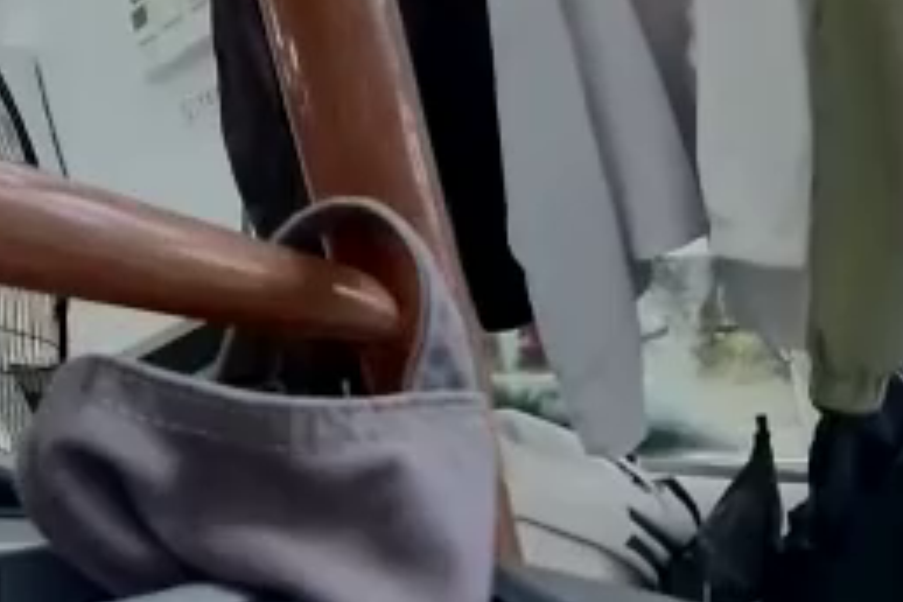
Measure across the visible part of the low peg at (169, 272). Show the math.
Actual span ≈ 1.8 cm
Endpoints: (162, 313), (180, 216)
Span in pixels = √((180 − 162)² + (313 − 216)²) = 99 px
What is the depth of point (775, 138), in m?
0.34
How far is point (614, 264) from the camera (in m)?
0.47
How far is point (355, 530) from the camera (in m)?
0.08
